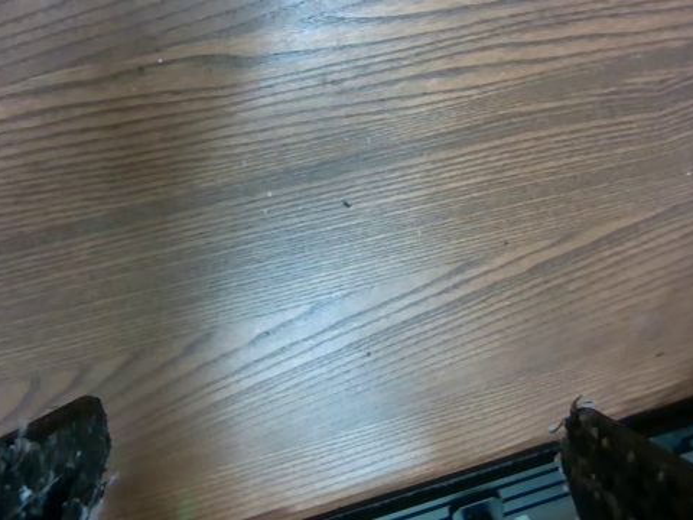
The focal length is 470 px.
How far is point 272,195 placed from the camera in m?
0.272

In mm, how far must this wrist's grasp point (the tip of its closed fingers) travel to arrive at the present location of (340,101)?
201

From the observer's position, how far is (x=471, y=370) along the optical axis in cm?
36.3

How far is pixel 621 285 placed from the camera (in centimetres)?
35.6

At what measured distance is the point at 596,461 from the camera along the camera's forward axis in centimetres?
8.4

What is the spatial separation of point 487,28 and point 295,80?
109 mm

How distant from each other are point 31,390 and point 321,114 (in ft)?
0.827

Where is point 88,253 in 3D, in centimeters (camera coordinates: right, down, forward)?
(-14.7, -0.4, 26.5)

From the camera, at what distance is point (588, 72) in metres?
0.278

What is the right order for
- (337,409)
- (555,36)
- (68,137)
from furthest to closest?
(337,409)
(555,36)
(68,137)

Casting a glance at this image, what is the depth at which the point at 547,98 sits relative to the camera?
28.0cm

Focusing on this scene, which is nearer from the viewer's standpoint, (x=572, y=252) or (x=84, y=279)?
(x=84, y=279)

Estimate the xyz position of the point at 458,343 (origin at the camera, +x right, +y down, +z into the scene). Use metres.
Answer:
(0.083, 0.061, 0.348)

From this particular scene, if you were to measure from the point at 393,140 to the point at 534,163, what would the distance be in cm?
9.5

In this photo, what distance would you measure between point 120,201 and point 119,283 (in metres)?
0.052

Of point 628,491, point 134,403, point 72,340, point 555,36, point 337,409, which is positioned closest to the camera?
point 628,491

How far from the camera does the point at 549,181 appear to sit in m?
0.304

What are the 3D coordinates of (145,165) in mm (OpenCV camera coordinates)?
(-108, -51, 251)

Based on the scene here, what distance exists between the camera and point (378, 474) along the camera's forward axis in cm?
39.4

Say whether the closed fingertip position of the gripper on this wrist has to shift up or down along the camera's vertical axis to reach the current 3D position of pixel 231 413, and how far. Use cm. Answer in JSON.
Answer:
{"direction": "down", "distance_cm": 7.7}

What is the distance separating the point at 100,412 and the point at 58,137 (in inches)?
7.70

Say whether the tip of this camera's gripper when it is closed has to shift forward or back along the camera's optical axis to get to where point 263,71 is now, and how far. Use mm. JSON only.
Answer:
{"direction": "forward", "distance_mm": 147}

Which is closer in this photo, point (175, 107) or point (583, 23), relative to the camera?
point (175, 107)

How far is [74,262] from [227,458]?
18.5cm

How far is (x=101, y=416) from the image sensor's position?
9.4 cm

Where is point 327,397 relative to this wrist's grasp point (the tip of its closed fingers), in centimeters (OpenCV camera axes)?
(-1.3, 6.8, 25.1)
